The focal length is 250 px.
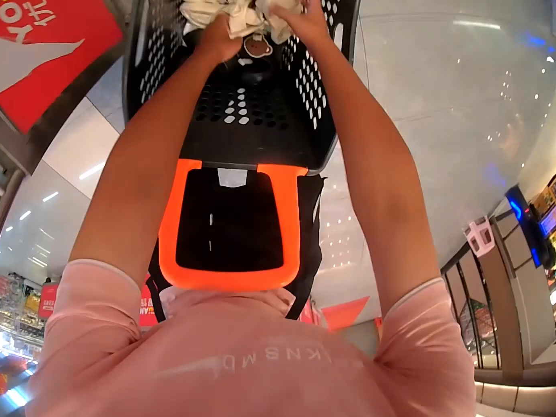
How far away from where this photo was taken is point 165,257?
1.132 ft

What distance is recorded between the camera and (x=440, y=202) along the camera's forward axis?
232.0 centimetres

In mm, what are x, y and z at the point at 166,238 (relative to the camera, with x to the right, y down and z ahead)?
(-171, 47, 353)

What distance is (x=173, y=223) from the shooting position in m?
0.365

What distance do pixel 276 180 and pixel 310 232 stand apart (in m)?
0.157

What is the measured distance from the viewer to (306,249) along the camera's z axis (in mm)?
540

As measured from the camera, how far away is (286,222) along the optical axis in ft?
1.440

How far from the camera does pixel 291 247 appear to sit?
16.47 inches

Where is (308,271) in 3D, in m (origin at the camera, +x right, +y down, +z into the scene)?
(0.068, 0.136, 0.523)

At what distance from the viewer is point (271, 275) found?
0.387 m

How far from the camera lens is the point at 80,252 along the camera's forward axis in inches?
5.92

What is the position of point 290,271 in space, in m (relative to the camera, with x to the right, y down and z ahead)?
(0.022, 0.102, 0.399)

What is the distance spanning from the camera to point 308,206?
1.880ft
